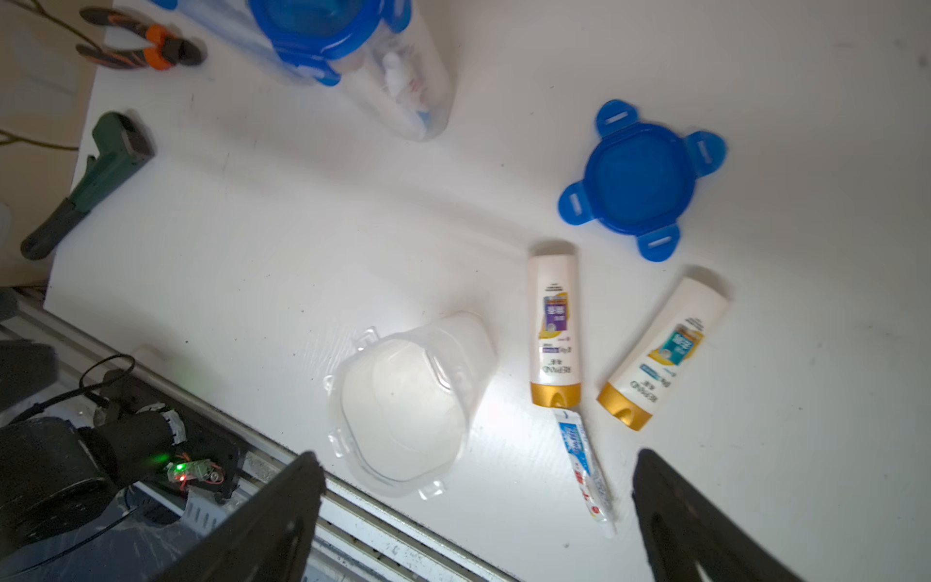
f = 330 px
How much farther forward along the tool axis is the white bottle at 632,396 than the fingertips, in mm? Roughly 136 mm
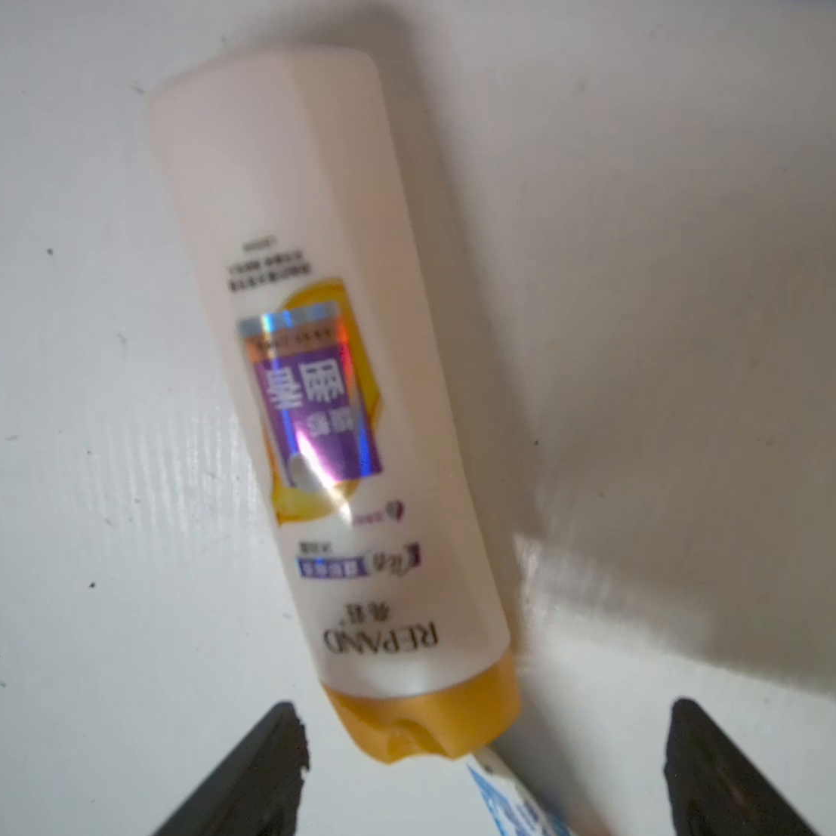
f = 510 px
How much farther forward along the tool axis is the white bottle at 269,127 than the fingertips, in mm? Roughly 24 mm
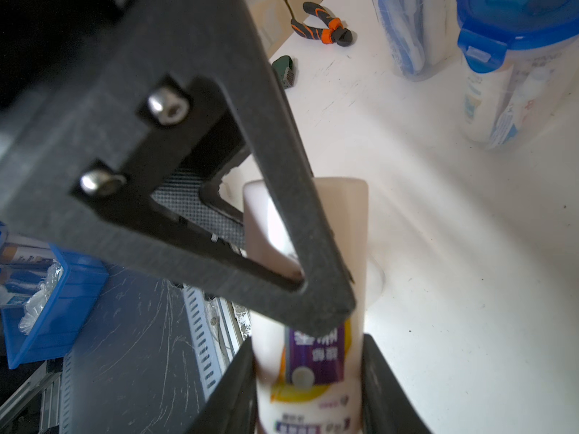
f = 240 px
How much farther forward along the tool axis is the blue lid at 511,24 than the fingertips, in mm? Roughly 116 mm
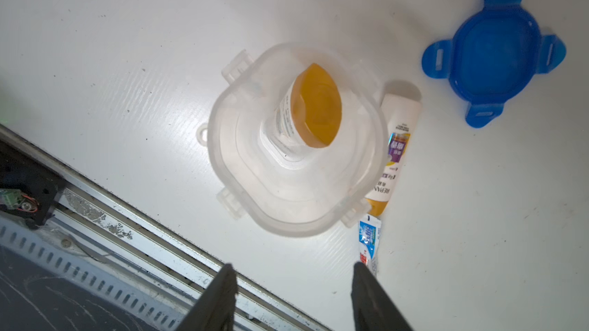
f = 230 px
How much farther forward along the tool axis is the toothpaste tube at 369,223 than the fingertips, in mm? Roughly 142 mm
